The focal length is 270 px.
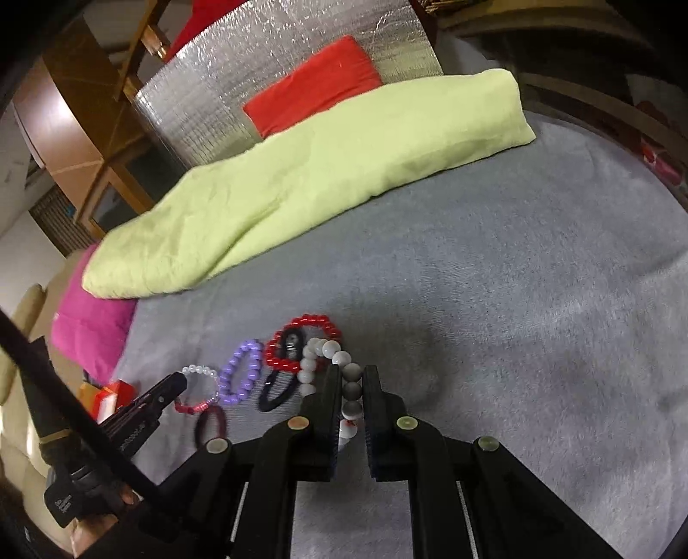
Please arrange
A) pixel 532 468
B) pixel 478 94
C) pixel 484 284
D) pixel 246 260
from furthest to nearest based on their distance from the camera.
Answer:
pixel 246 260
pixel 478 94
pixel 484 284
pixel 532 468

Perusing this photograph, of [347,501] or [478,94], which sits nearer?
[347,501]

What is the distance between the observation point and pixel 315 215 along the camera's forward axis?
0.980 feet

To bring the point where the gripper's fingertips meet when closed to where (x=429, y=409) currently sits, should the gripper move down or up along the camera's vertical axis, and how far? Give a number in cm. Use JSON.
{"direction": "down", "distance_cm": 2.4}

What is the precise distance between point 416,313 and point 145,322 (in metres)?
0.535

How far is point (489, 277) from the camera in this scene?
0.168 m

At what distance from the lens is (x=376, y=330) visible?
0.605 feet

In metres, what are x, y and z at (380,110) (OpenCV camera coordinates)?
(0.039, -0.235, 0.259)

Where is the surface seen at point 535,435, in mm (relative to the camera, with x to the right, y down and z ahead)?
(97, 69, 98)

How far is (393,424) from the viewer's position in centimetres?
7.5

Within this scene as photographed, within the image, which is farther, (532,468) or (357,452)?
(357,452)

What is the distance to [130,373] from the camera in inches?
14.00

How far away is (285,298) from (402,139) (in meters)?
0.211

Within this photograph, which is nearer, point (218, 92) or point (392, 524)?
point (392, 524)

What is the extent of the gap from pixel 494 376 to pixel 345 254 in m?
0.172

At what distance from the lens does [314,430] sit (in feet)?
0.243

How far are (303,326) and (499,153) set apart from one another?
302mm

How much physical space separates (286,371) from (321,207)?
0.193 meters

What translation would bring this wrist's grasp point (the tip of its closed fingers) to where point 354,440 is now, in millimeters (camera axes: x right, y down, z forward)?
(2, 45, 13)

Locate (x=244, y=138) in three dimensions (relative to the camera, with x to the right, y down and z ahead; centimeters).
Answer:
(-36.4, -57.6, 74.7)

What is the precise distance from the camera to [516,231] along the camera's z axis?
0.581 feet

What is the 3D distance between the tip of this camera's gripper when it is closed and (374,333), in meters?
0.059

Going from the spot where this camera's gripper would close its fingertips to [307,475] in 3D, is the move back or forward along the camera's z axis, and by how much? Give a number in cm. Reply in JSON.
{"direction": "back", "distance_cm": 6.8}

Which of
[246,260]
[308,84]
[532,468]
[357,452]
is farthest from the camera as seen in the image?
[308,84]

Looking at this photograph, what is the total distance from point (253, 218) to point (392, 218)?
0.188 meters

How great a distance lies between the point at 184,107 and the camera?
0.600 meters

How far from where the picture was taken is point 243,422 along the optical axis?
184 mm
